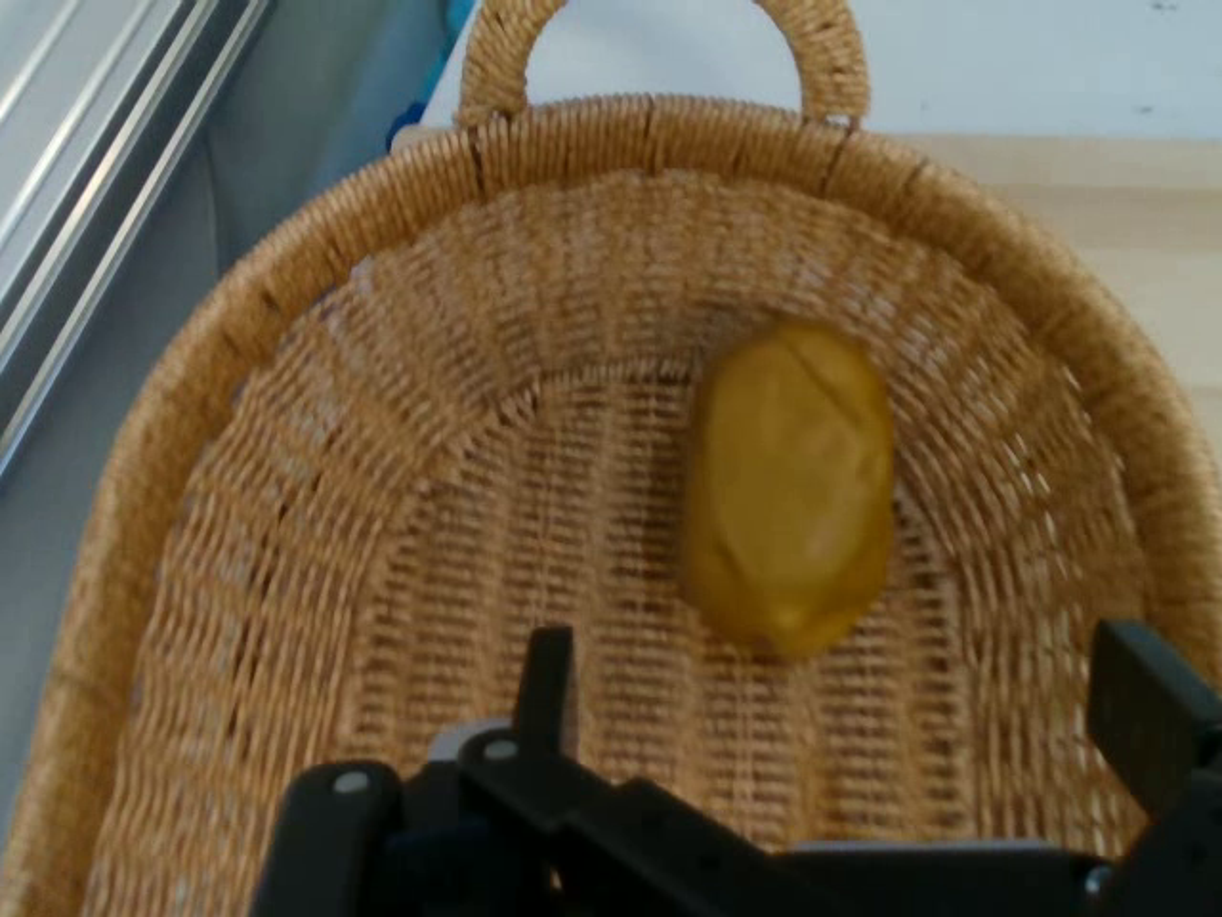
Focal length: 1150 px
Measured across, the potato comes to 5 cm.
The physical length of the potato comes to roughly 9 cm.
